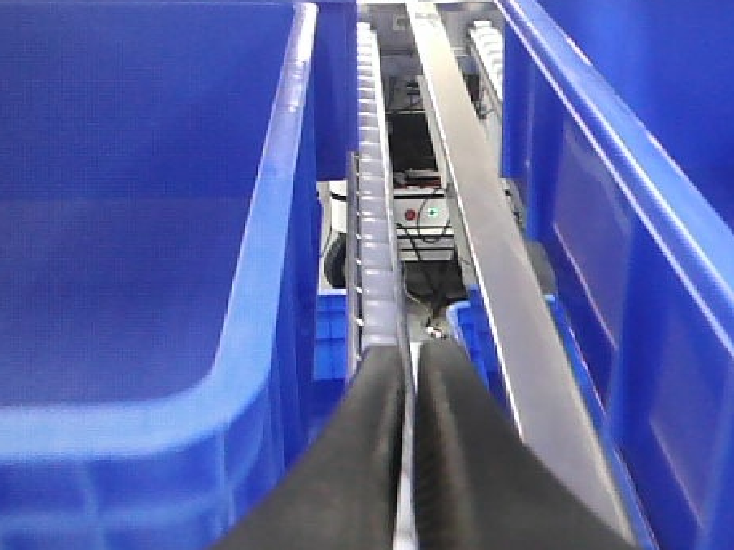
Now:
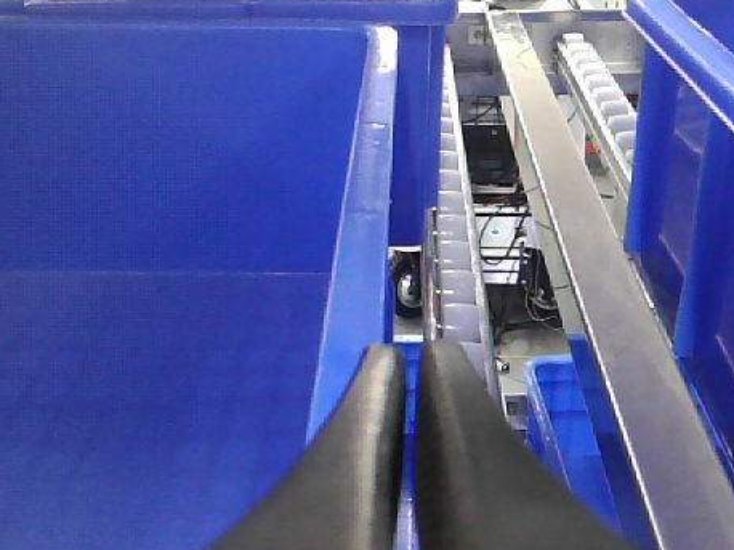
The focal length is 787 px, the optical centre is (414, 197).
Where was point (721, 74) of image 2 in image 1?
[538, 29]
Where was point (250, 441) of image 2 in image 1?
[212, 304]
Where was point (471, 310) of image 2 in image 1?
[382, 224]
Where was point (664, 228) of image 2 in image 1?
[528, 156]
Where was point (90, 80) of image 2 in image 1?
[79, 46]
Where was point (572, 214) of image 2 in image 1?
[462, 153]
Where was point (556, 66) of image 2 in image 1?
[469, 49]
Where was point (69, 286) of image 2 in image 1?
[62, 212]
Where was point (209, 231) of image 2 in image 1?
[173, 166]
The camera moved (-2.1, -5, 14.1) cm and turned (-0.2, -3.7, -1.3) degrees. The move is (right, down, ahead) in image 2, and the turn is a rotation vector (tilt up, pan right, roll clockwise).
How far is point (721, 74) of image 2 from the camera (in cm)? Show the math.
Match in image 1: (538, 29)
Lens distortion: small
Corrected for the turn = (538, 29) rotated by (0.2, 3.7, 1.3) degrees = (595, 27)
Disparity in x = 595 − 721 = -126 px
Pixels from centre = 595 − 414 = 181 px
Depth = (focal length × move right − pixels from centre × move ahead) / disparity = (787 × (-2.1) − 181 × 14.1) / (-126) = (-1652.7 − 2552.1) / (-126) = -4204.8 / (-126) = 33.4 cm
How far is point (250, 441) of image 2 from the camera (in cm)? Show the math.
Match in image 1: (212, 304)
Lens distortion: small
Corrected for the turn = (212, 304) rotated by (0.2, 3.7, 1.3) degrees = (263, 296)
Disparity in y = 296 − 441 = -145 px
Pixels from centre = 296 − 197 = 99 px
Depth = (focal length × move down − pixels from centre × move ahead) / disparity = (787 × (-5) − 99 × 14.1) / (-145) = (-3935 − 1395.9) / (-145) = -5330.9 / (-145) = 36.8 cm
